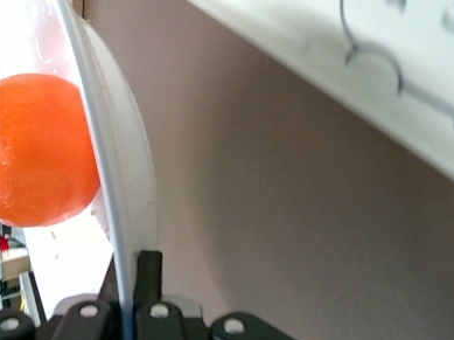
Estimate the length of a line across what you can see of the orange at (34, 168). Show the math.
Real span ≈ 6.5 cm
Edge pixels: (13, 76), (47, 225)
Apparent span = √((47 - 13)² + (225 - 76)²) = 153 px
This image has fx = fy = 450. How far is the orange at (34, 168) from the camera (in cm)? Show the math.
Distance = focal length · real span / apparent span = 450 · 6.5 / 153 = 19.1 cm
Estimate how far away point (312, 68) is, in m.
0.22
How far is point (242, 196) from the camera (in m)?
0.30
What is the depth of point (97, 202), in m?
0.22
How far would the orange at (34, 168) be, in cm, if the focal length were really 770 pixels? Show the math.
Distance = focal length · real span / apparent span = 770 · 6.5 / 153 = 32.7 cm
